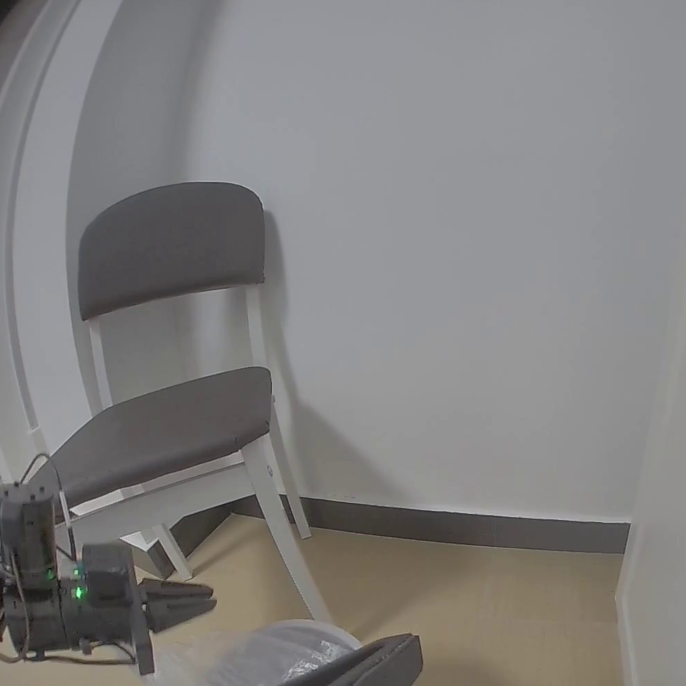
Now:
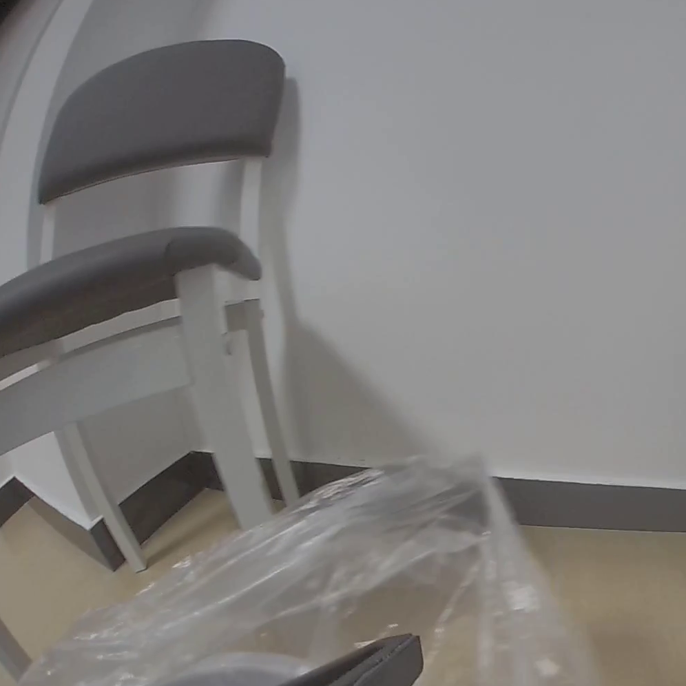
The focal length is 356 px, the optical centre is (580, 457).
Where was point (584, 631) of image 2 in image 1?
[499, 623]
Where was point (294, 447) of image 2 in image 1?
[302, 487]
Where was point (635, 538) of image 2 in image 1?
[552, 556]
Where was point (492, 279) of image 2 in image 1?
[431, 380]
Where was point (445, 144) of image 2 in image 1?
[388, 283]
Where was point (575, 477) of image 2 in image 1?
[503, 512]
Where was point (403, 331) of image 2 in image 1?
[375, 414]
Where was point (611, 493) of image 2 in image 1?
[531, 524]
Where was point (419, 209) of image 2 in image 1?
[376, 331]
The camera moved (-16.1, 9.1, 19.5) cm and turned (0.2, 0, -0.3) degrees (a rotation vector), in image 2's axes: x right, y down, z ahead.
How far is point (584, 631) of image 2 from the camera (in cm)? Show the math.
Match in image 1: (499, 623)
Lens distortion: too large to triangulate
Depth ≈ 43.3 cm
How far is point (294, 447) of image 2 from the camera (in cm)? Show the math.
Match in image 1: (302, 487)
Lens distortion: too large to triangulate
Depth ≈ 52.9 cm
